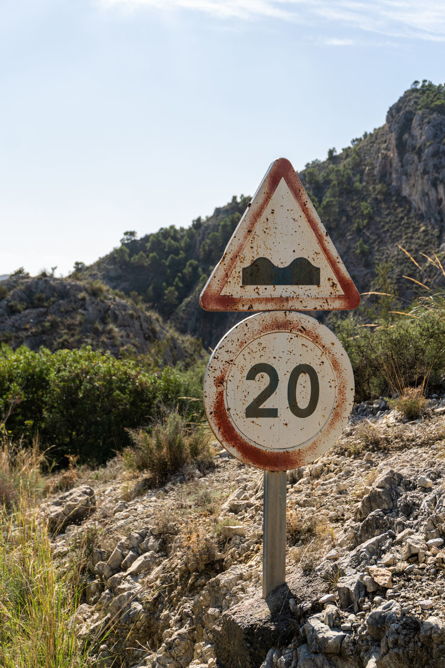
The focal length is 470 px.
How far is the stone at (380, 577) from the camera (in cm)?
191.4
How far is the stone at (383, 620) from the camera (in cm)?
174.1
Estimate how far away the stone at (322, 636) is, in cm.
180.9
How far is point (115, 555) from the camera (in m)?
3.193
